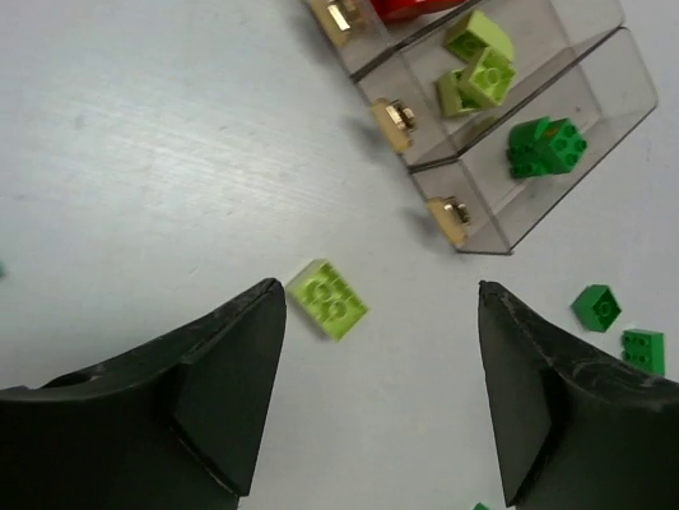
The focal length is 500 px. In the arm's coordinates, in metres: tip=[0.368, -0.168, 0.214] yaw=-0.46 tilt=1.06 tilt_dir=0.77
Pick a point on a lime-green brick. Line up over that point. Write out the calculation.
Lime-green brick: at (321, 291)
Going straight down, the gripper lands at: (231, 283)
Gap right in the image ≈ 0.056 m
Gap up in the image ≈ -0.005 m
Image right, in the arm's axes = (cos(yaw), sin(yaw)) = (cos(-0.46), sin(-0.46)) = (0.896, -0.444)
Image up, in the arm's axes = (-sin(yaw), cos(yaw)) = (0.444, 0.896)
Move = gap right * image right + gap up * image up = 0.056 * (0.896, -0.444) + (-0.005) * (0.444, 0.896) = (0.048, -0.029) m
Target = tip + move = (0.368, -0.168) + (0.048, -0.029) = (0.416, -0.197) m
Length of the move = sqrt(0.048^2 + (-0.029)^2) = 0.056 m
Lined up already (within 0.02 m)? 0.056 >= 0.02, so no
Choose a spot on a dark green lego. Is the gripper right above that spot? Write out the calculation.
Dark green lego: at (595, 307)
Going straight down, the gripper lands at: (231, 283)
Gap right in the image ≈ 0.317 m
Gap up in the image ≈ -0.024 m
Image right, in the arm's axes = (cos(yaw), sin(yaw)) = (cos(-0.46), sin(-0.46)) = (0.896, -0.444)
Image up, in the arm's axes = (-sin(yaw), cos(yaw)) = (0.444, 0.896)
Move = gap right * image right + gap up * image up = 0.317 * (0.896, -0.444) + (-0.024) * (0.444, 0.896) = (0.273, -0.162) m
Target = tip + move = (0.368, -0.168) + (0.273, -0.162) = (0.641, -0.330) m
Length of the move = sqrt(0.273^2 + (-0.162)^2) = 0.317 m
Lined up (within 0.02 m)? 0.317 >= 0.02, so no
